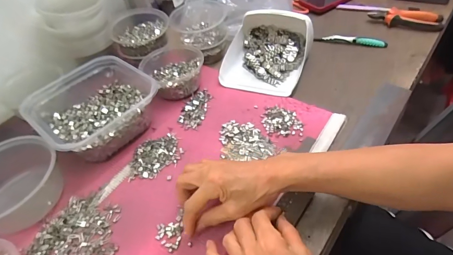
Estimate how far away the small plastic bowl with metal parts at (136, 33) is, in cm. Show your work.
Edges: (110, 36), (166, 36)
Real size parallel to the image plane ~ 11.3 cm
Apparent size = 166 - 110 = 56 px
Focal length ~ 320 px
Distance = focal length * real size / apparent size = 320 * 11.3 / 56 = 64.6 cm
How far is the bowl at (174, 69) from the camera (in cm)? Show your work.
Edges: (138, 67), (201, 67)
Real size parallel to the image plane ~ 12.1 cm
Apparent size = 201 - 138 = 63 px
Distance = focal length * real size / apparent size = 320 * 12.1 / 63 = 61.5 cm
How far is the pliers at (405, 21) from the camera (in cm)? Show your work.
Edges: (367, 14), (443, 22)
Real size parallel to the image plane ~ 17.0 cm
Apparent size = sqrt((443 - 367)**2 + (22 - 14)**2) = 76 px
Distance = focal length * real size / apparent size = 320 * 17.0 / 76 = 71.6 cm
